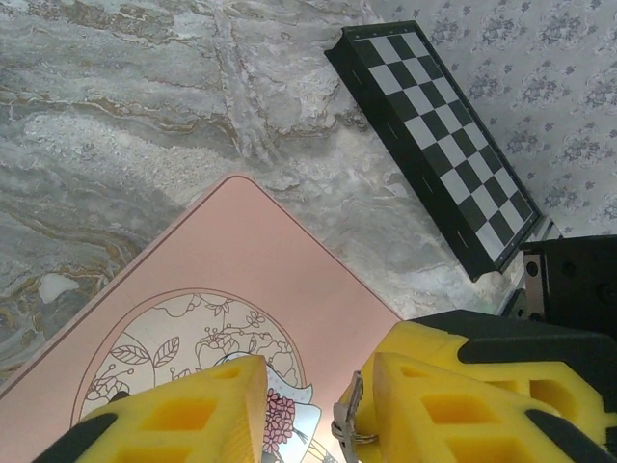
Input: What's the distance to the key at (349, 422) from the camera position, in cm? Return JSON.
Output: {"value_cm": 9.9}
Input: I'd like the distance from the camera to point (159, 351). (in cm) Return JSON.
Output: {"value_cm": 18.5}
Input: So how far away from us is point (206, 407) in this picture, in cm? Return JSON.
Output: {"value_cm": 7.0}
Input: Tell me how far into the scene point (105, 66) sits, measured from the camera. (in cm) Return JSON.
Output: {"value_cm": 32.0}
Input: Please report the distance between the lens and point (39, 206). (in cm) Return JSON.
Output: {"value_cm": 25.6}
